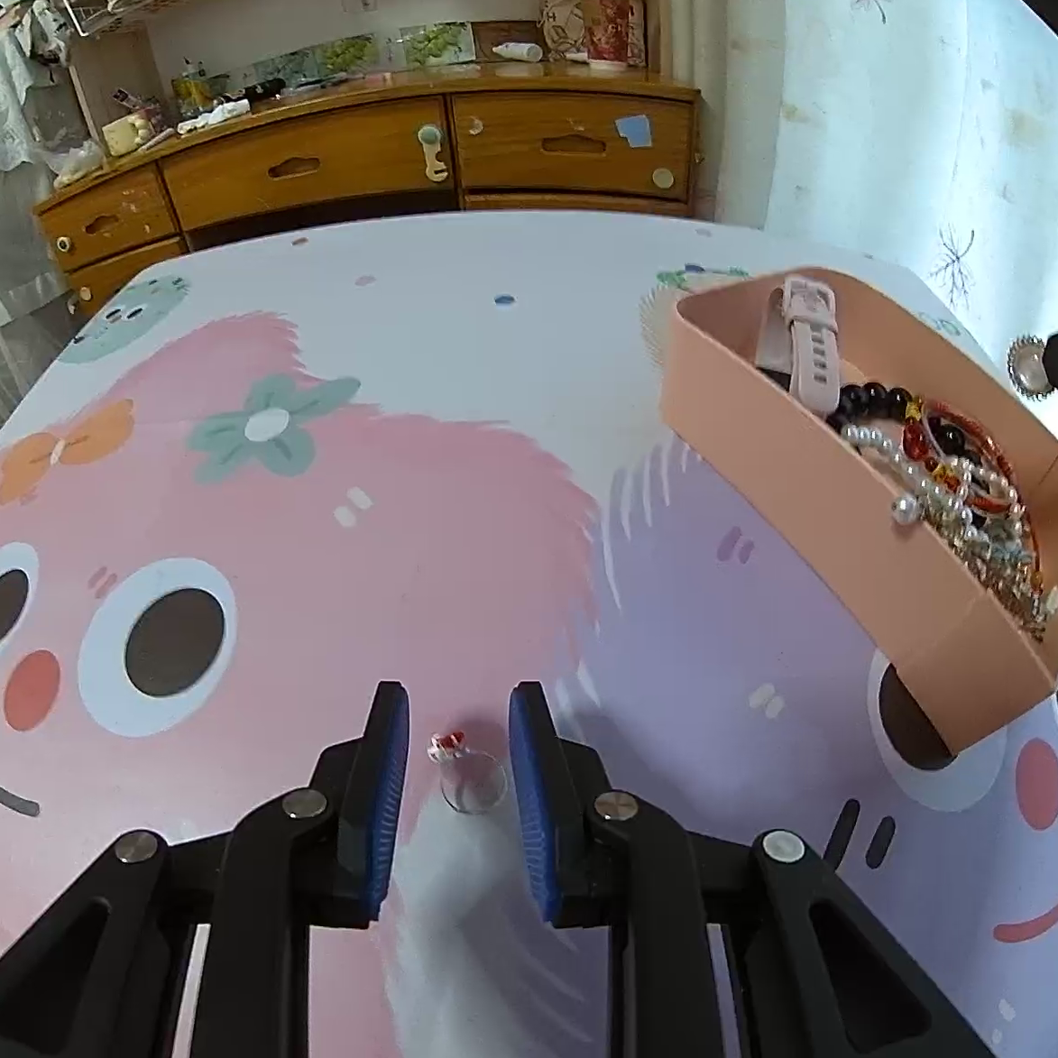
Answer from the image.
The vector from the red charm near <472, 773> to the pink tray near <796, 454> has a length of 13 cm.
